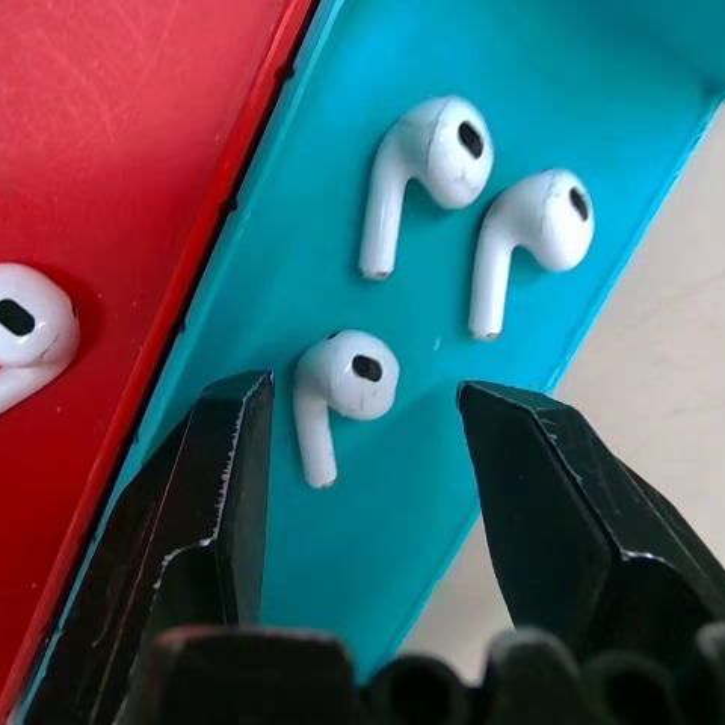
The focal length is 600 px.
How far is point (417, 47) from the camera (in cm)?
9.1
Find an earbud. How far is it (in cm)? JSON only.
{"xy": [339, 387], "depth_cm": 9.4}
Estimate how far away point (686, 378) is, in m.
0.12
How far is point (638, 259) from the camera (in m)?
0.11
